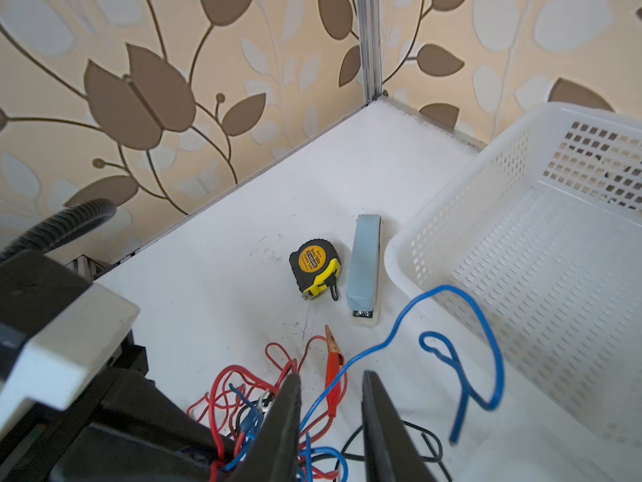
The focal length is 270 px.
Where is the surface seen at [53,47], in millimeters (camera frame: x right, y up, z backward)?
(-356, 241, -368)

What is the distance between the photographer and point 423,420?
28.8 centimetres

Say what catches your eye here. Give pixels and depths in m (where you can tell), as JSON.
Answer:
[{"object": "blue cable", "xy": [397, 326]}, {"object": "blue stapler", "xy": [364, 262], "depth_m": 0.337}, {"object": "red alligator clip", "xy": [334, 368]}, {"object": "yellow tape measure", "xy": [314, 264], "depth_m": 0.381}]

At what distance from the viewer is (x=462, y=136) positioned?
0.530 metres

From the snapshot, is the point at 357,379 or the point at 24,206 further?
the point at 24,206

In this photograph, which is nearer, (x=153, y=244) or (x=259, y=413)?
(x=259, y=413)

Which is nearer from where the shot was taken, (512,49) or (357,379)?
(357,379)

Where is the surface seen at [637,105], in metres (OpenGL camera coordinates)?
(0.386, 0.155, -0.310)

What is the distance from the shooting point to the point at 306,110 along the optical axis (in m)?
0.632

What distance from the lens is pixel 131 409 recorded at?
148 millimetres

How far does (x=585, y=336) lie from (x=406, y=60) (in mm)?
544

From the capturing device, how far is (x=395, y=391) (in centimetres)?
30.8

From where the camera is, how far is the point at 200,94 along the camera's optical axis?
19.38 inches

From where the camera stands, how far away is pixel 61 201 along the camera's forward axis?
1.555 ft

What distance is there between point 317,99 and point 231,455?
2.088 feet

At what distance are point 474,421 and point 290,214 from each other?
373 mm

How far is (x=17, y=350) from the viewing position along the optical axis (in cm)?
8.9

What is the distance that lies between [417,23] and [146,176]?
1.903ft
